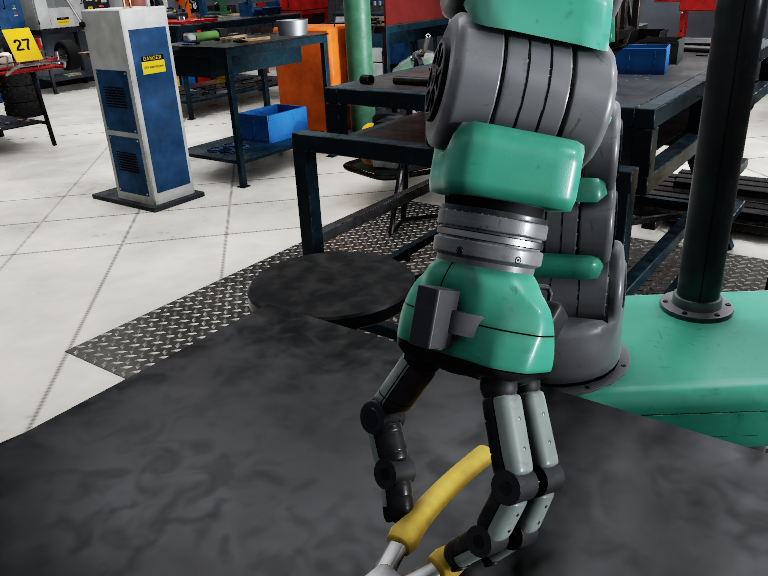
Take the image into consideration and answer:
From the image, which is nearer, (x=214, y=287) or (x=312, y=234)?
(x=312, y=234)

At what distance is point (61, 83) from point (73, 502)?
36.009ft

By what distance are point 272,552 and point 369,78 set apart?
80.59 inches

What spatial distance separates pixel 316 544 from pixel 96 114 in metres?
8.179

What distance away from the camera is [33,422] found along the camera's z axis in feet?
7.514

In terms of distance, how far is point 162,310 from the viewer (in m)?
3.023

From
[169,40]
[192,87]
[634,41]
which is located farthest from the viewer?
[192,87]

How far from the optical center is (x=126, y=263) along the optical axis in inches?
140.14

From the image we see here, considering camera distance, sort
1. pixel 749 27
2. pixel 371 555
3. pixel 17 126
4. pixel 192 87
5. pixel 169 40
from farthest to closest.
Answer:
pixel 192 87 → pixel 17 126 → pixel 169 40 → pixel 749 27 → pixel 371 555

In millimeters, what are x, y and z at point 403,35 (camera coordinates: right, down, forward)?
(175, -2260, 6319)

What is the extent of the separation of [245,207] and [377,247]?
1.141m

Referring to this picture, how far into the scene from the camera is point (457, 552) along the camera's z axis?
1.208 ft

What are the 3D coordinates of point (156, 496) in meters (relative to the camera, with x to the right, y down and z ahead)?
(-0.161, 0.148, 0.501)

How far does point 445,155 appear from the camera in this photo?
36.5cm

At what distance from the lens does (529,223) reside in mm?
360

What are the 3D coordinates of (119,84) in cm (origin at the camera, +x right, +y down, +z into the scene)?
(-154.8, -119.1, 413.1)

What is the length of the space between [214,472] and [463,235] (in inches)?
11.11

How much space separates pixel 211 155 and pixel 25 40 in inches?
78.90

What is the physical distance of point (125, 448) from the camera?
554 mm

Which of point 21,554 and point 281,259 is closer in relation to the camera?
point 21,554

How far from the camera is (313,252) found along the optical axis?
2.391 meters

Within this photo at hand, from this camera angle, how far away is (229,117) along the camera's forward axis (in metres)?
7.206

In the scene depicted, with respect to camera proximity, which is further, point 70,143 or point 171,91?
point 70,143
